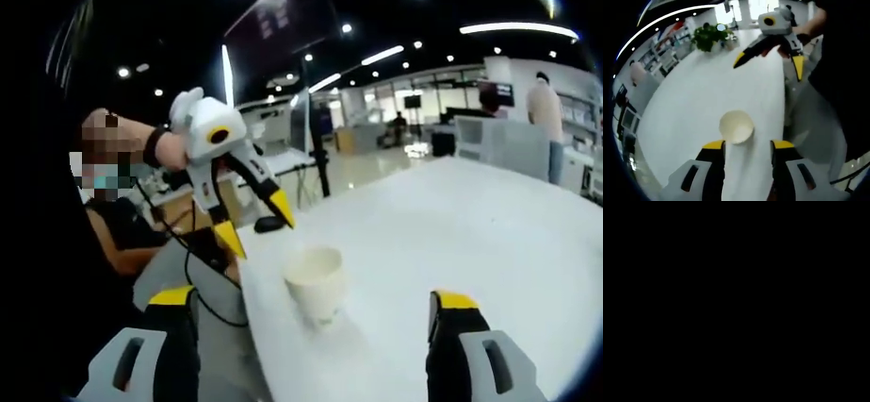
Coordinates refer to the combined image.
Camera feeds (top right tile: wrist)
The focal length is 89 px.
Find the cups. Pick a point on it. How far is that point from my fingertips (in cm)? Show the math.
Where the fingertips would meet: at (744, 137), depth: about 12.4 cm
Cups: at (736, 127), depth: about 17.5 cm
Forward = object depth - fingertip depth = 17.5 - 12.4 = 5.1 cm
Right of the fingertips: about -1.6 cm
Down from the fingertips: about -0.2 cm
Straight-line distance = sqrt(forward^2 + right^2 + down^2) = sqrt(5.1^2 + (-1.6)^2 + (-0.2)^2) = 5.3 cm
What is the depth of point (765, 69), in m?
0.451
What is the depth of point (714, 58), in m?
0.641
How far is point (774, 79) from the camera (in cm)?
39.5
